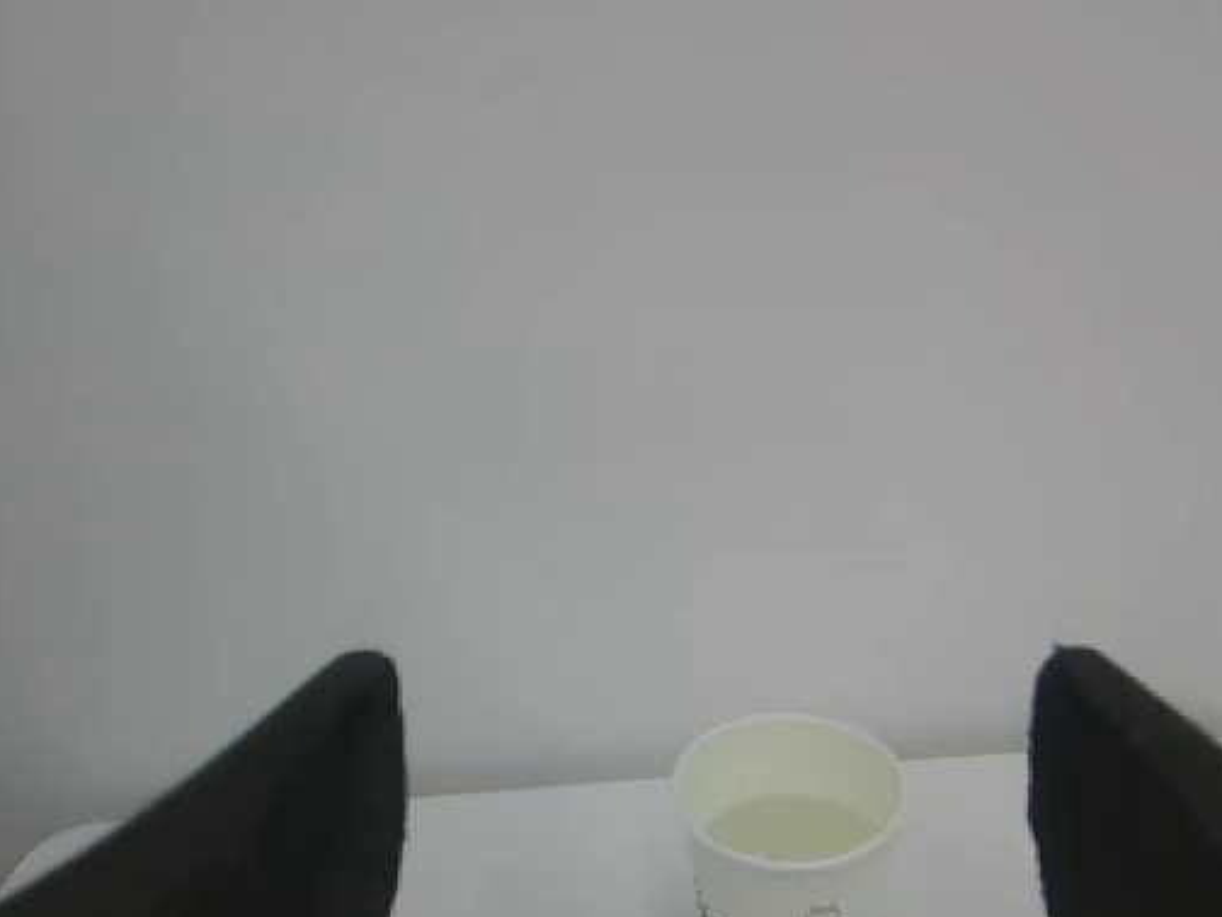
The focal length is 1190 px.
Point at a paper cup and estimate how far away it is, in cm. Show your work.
Position in the image: (791, 879)
Edge pixels: (692, 879), (888, 879)
Apparent size = 888 - 692 = 196 px
Actual size ≈ 6.7 cm
Depth = focal length · actual size / apparent size = 1190 · 6.7 / 196 = 40.7 cm
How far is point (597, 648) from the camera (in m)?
0.627
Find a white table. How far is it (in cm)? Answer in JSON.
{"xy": [551, 901], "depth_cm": 54.5}
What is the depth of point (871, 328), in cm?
56.0
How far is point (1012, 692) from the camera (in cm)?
64.8
